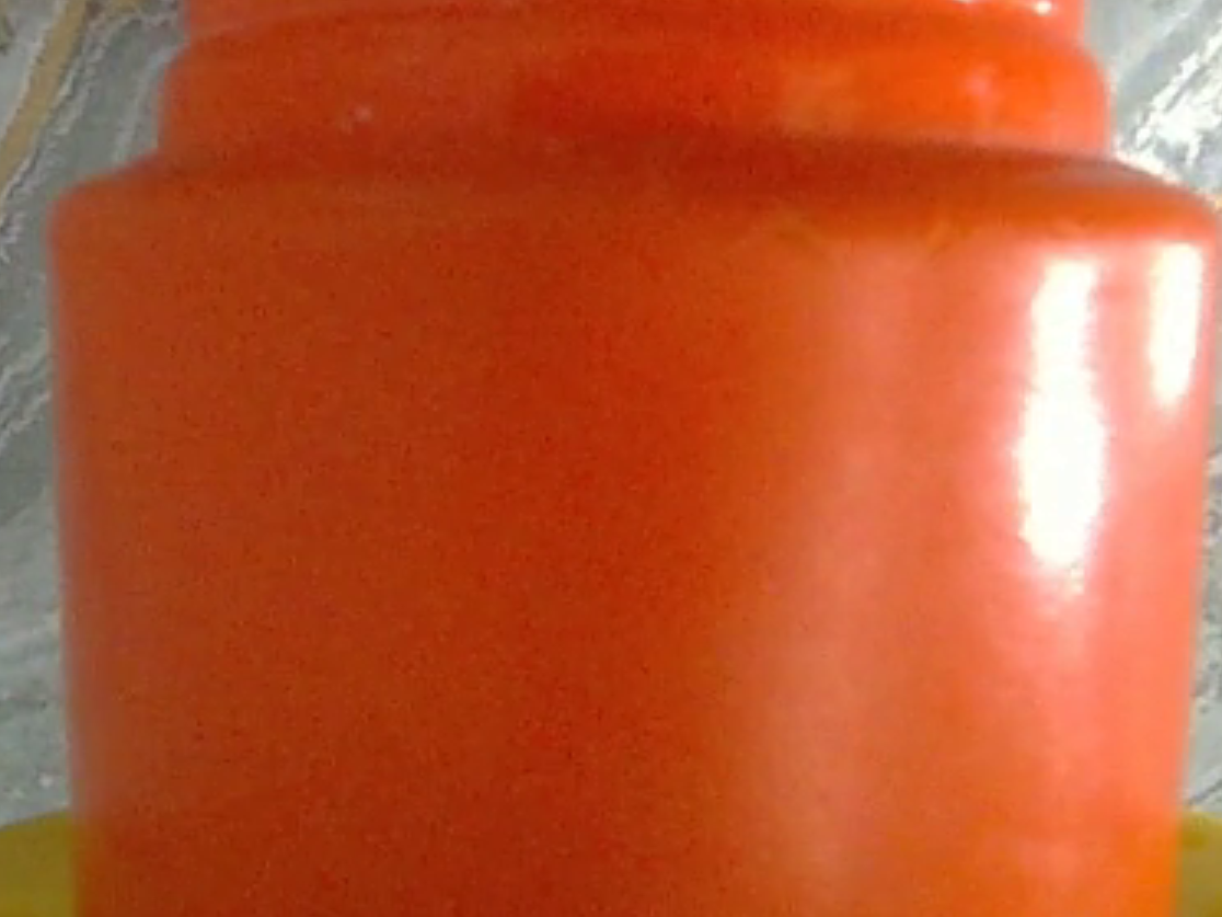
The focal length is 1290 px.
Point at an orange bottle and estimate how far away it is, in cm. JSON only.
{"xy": [638, 343], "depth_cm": 4.9}
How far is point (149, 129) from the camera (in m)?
0.11
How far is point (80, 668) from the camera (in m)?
0.06
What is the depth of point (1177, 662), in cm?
6.0
